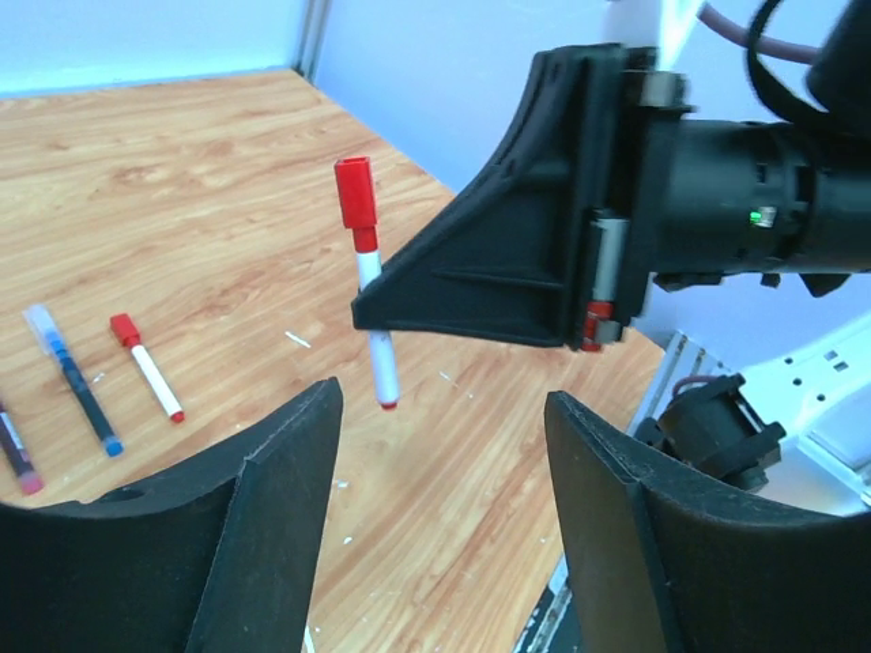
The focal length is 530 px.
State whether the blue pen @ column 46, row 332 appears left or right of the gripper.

left

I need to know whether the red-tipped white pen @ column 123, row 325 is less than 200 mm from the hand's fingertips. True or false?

false

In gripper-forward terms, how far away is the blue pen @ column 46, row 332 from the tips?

160 mm

